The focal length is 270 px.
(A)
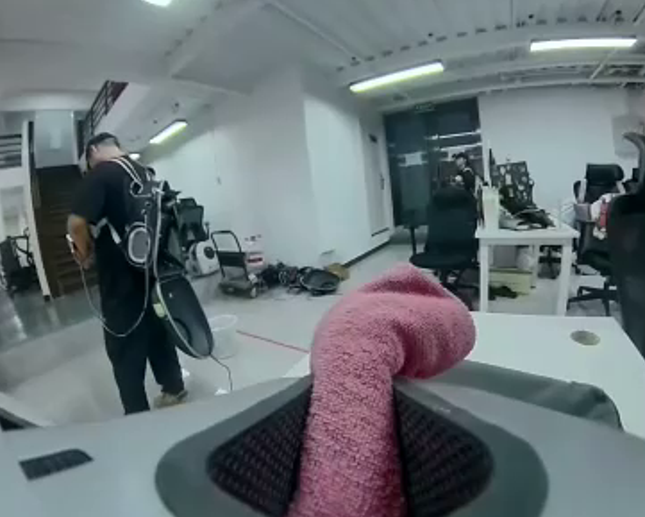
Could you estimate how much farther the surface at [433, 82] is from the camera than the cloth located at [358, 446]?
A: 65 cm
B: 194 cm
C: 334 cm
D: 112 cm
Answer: C: 334 cm
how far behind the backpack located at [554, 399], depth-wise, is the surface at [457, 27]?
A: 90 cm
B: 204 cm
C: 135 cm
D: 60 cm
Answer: B: 204 cm
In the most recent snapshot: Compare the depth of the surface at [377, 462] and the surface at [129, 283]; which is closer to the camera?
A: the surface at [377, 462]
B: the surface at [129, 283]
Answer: A: the surface at [377, 462]
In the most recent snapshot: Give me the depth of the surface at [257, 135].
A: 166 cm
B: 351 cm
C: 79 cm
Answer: B: 351 cm
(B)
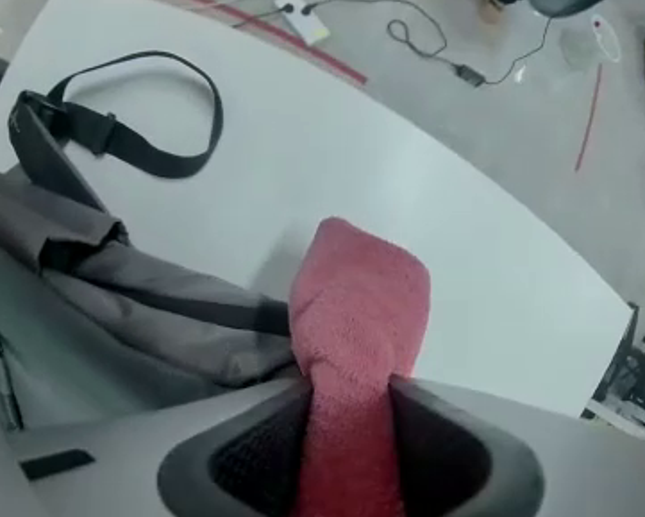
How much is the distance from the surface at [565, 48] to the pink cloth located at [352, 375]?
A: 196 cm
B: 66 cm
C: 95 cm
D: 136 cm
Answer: A: 196 cm
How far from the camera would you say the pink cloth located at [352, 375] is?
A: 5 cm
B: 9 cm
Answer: B: 9 cm
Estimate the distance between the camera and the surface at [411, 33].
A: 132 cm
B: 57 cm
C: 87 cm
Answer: C: 87 cm
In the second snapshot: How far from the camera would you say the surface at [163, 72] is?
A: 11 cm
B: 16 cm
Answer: B: 16 cm
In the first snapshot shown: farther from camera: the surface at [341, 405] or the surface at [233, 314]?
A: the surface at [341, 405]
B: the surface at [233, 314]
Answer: B: the surface at [233, 314]
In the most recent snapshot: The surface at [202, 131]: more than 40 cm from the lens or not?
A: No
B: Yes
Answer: A: No
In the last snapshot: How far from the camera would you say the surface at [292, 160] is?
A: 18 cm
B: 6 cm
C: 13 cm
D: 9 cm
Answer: A: 18 cm
